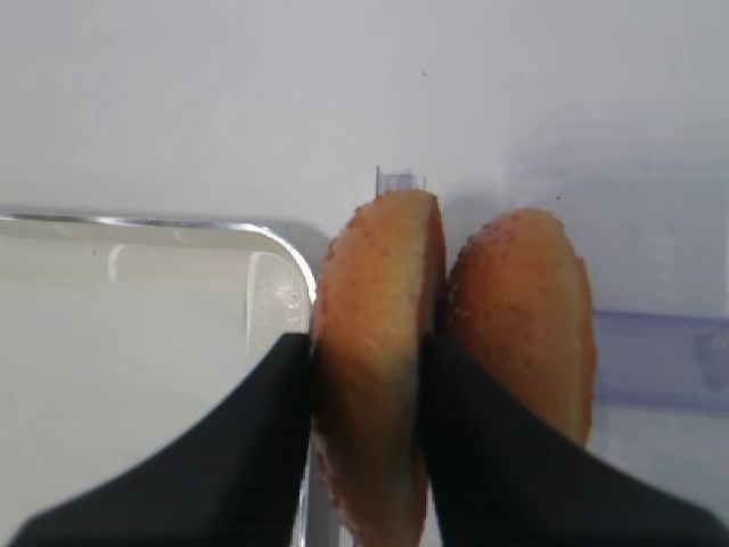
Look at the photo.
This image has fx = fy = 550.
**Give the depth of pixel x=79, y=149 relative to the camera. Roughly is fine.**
248 millimetres

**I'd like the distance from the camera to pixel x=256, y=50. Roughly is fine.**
231 millimetres

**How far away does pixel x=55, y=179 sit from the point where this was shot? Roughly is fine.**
250 millimetres

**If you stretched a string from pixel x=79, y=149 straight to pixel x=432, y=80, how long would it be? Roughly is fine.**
157 millimetres

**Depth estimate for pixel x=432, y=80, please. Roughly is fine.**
217 millimetres

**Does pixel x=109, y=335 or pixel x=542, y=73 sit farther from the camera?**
pixel x=109, y=335

